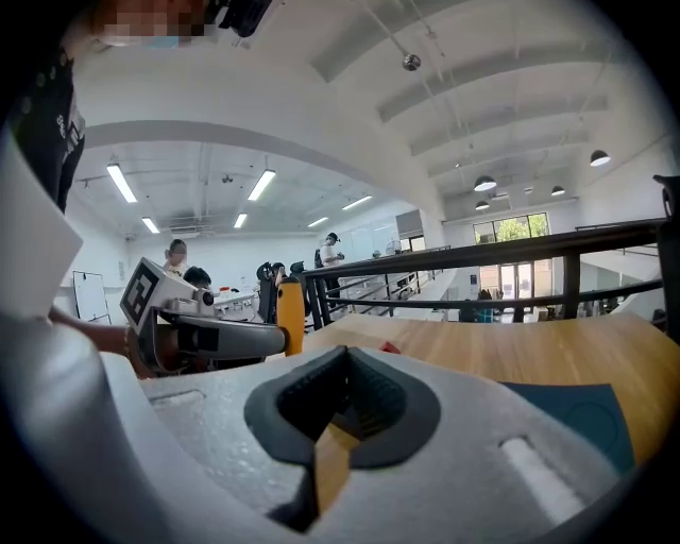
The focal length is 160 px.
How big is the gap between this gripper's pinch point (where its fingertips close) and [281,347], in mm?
53

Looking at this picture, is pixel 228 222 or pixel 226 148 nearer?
pixel 226 148

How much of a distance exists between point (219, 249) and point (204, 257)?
0.62m

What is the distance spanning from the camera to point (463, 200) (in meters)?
4.66

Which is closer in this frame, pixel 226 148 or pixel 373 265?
pixel 373 265

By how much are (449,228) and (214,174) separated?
7446mm

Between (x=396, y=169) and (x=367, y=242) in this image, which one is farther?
(x=367, y=242)

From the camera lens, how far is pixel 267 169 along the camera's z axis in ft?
8.11

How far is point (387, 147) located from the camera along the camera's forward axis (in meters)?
2.53

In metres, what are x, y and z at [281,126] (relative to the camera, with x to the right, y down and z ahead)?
(-0.571, -1.317, 1.158)

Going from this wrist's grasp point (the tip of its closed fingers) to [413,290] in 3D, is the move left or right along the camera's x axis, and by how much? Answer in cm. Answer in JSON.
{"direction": "right", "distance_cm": 143.9}

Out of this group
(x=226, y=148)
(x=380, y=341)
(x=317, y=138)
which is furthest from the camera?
(x=226, y=148)

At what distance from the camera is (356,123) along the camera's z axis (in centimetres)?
193.6

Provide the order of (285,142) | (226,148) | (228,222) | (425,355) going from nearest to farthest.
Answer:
(425,355) → (285,142) → (226,148) → (228,222)

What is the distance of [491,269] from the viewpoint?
451.8 centimetres

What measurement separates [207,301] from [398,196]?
11.278 feet

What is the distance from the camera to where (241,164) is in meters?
2.88

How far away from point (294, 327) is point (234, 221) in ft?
21.53

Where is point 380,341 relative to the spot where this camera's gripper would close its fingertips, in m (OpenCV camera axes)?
(0.137, 0.196, 0.402)

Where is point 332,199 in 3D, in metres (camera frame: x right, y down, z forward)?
(-0.351, -2.352, 5.223)

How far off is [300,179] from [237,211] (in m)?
2.75

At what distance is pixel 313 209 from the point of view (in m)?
5.75

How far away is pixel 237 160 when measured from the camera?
107.37 inches

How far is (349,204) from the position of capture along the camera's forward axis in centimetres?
516.7

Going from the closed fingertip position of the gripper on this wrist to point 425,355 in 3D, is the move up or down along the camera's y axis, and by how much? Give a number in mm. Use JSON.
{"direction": "down", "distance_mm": 184}

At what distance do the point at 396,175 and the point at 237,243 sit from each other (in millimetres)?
5768

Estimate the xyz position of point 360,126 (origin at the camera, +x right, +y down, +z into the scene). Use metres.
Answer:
(0.284, -2.186, 2.008)
